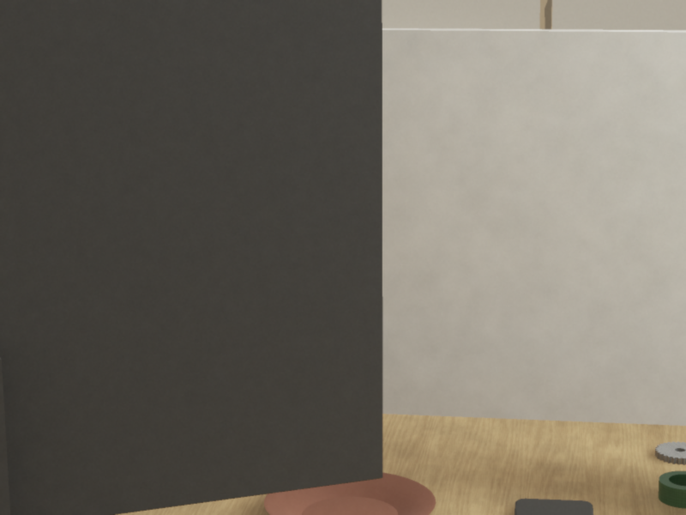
The estimated depth of the spot at (225,182) from the camera is 1.16 meters.
The distance separating the spot at (428,498) and the spot at (674,463) is roughly 0.29 meters.
Between the spot at (674,463) and the spot at (388,304), the one that comes first in depth is the spot at (674,463).
The distance from the camera to the spot at (86,35) is 1.10 meters.
The estimated distance from the spot at (388,304) to the spot at (662,487) is 0.61 meters.
From the viewpoint of this photo, the spot at (662,487) is 1.59 meters away.
